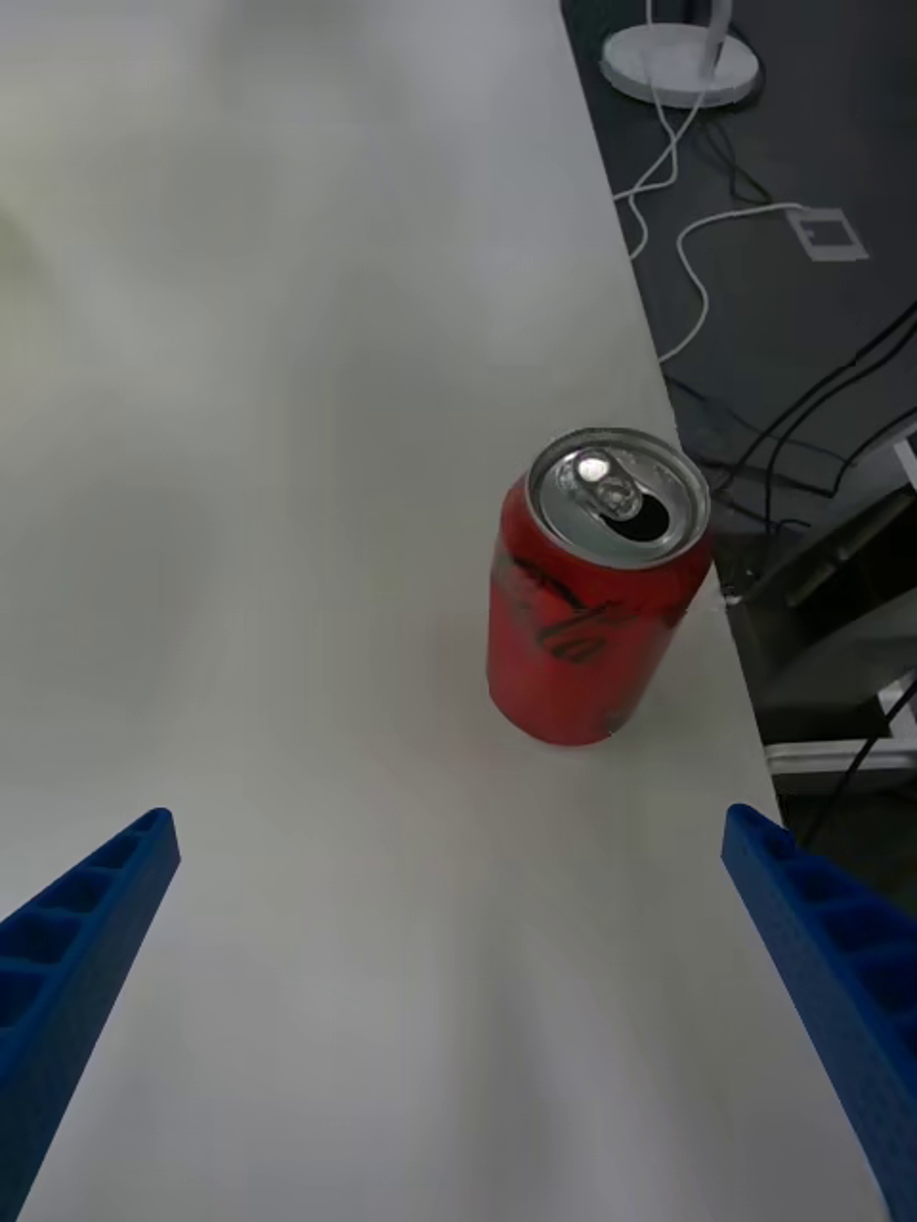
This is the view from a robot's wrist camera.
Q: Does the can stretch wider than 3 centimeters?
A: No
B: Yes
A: B
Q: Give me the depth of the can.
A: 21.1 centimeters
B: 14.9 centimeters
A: A
